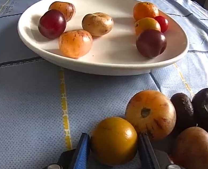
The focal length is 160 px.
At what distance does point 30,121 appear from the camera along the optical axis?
142 millimetres

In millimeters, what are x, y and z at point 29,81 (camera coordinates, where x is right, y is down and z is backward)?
(-86, -4, -174)

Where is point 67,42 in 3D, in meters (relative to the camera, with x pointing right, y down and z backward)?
(-0.039, -0.046, -0.170)

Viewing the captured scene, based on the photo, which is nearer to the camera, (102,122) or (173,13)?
(102,122)

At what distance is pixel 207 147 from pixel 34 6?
0.299 meters

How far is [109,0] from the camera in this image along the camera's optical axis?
0.319 meters

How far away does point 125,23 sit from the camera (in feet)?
0.928

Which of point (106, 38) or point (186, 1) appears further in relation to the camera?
point (186, 1)

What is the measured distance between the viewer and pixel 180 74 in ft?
0.705

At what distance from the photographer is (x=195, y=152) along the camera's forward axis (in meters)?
0.100

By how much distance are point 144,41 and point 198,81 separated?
101 millimetres

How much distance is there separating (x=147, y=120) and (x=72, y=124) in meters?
0.067

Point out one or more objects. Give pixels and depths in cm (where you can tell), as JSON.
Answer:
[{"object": "white oval plate", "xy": [116, 63]}, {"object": "yellow-orange round fruit", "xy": [114, 144], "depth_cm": 10.3}]

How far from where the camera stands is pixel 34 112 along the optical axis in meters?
0.149

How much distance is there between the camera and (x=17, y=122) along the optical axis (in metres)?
0.139

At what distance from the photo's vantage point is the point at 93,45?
0.217m

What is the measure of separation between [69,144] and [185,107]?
0.351 ft

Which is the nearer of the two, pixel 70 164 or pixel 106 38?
pixel 70 164
